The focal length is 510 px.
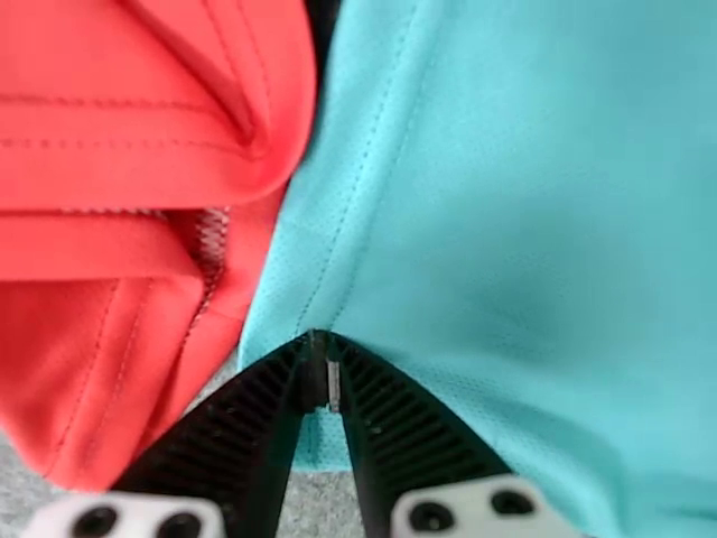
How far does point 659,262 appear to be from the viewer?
11.2 cm

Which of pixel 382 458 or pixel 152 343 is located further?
pixel 152 343

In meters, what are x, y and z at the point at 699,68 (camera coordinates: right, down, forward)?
(0.065, -0.035, 0.093)

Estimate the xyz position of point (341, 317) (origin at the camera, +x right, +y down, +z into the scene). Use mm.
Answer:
(-1, 13, 122)

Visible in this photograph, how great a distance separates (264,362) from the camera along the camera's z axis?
110 millimetres

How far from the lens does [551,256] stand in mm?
113

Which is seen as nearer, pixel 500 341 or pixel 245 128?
pixel 245 128

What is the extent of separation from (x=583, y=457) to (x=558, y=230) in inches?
2.54

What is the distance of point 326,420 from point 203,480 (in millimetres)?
47

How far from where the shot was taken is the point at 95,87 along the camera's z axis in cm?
8.2

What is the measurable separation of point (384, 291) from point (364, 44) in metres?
0.054

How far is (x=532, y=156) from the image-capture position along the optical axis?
0.103m

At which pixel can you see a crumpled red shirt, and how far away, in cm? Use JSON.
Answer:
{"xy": [133, 124], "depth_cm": 8.4}

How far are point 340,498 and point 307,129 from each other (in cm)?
10.2

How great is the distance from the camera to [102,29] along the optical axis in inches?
3.14

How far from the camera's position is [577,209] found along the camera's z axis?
0.108 metres

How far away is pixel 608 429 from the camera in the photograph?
13.2 centimetres

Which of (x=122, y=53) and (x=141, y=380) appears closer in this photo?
(x=122, y=53)
